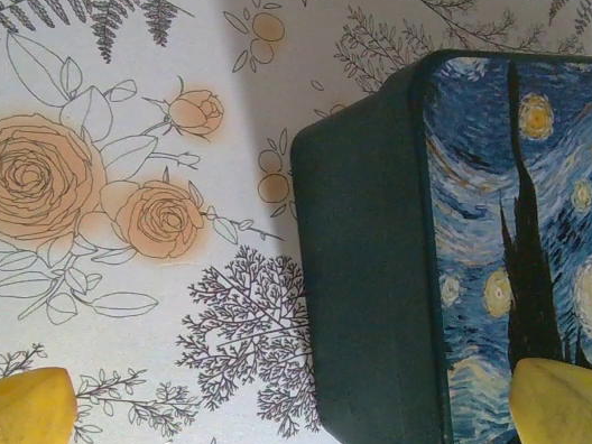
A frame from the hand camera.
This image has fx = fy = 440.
### TCP to the starry-night tin lid, side/vertical/depth components in cm? Reply in plain English.
6.3 cm to the right, 4.3 cm up and 4.2 cm forward from the fingertips.

